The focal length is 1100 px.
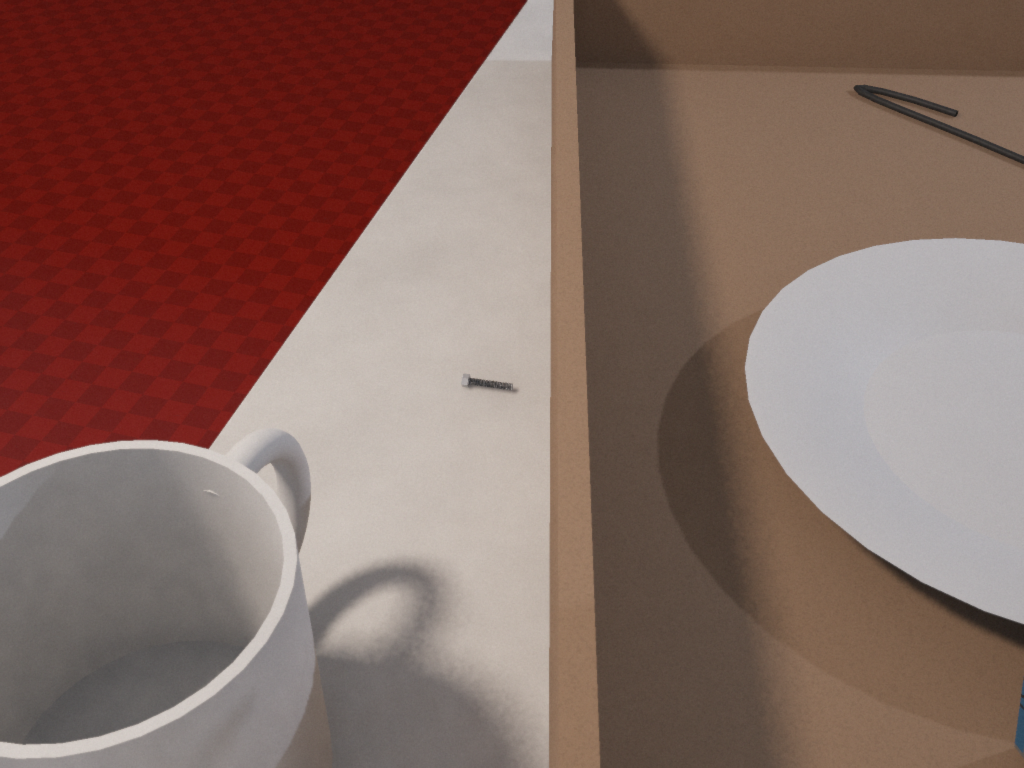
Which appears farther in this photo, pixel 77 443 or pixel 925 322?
pixel 77 443

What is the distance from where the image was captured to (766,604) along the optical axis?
349 millimetres

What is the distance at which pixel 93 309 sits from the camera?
1629 millimetres

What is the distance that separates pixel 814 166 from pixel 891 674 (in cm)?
31.0

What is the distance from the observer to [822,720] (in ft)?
1.040

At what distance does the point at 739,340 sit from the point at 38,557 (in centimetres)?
28.0

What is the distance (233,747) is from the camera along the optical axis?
241mm

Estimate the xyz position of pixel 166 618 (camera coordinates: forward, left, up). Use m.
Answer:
(0.327, 0.103, -0.070)

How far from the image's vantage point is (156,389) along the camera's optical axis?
4.894 ft

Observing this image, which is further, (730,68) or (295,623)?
(730,68)

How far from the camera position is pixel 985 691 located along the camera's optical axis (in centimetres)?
32.5

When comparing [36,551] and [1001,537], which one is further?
[1001,537]

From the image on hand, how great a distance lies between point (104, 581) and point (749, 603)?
0.640 feet

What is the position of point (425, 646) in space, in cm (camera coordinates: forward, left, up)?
(33.9, 2.7, -8.1)

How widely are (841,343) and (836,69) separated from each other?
0.929ft

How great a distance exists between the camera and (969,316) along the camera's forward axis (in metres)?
0.456

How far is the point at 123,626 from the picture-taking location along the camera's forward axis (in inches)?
12.74
